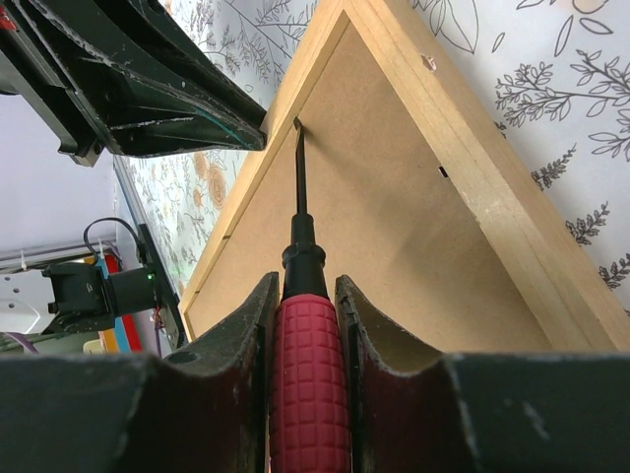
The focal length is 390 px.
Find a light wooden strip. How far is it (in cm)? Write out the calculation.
Position in the image: (581, 315)
Endpoints: (459, 192), (517, 155)
Size in the image = sqrt((517 - 459)^2 + (192 - 155)^2) = 69 px
Real size ≈ 2.0 cm
Distance from the camera = focal length * real size / size in the image = 390 * 2.0 / 69 = 11.3 cm
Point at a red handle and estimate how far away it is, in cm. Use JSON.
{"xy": [309, 428], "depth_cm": 9.4}
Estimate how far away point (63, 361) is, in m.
0.034
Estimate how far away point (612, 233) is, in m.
0.104
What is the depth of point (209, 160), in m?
0.336
